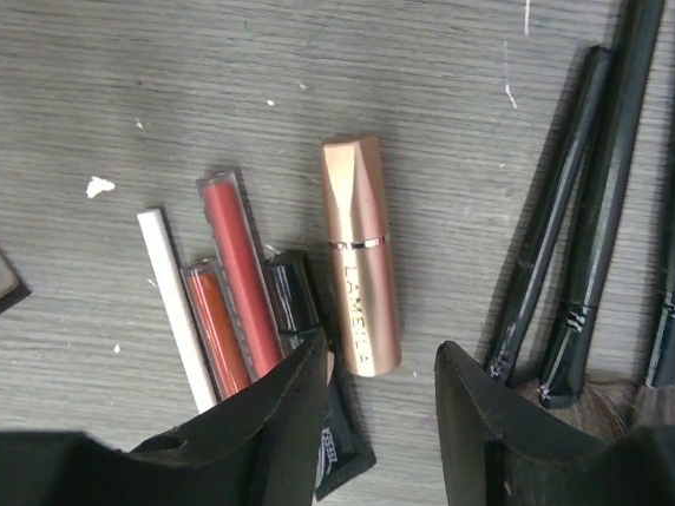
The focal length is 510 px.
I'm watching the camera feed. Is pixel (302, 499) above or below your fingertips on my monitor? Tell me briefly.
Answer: Pixel (302, 499) appears below the fingertips in the photo.
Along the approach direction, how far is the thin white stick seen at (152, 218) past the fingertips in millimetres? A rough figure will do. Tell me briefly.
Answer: Roughly 49 millimetres.
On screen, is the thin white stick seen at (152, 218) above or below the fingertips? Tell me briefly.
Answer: The thin white stick seen at (152, 218) appears above the fingertips in the photo.
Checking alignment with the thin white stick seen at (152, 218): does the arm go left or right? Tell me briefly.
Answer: Should be left.
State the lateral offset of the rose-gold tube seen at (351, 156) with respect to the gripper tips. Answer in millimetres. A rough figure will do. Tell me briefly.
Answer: About 8 millimetres left, I think.
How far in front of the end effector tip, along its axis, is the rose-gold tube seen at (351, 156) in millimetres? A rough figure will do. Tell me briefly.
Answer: 48 millimetres more.
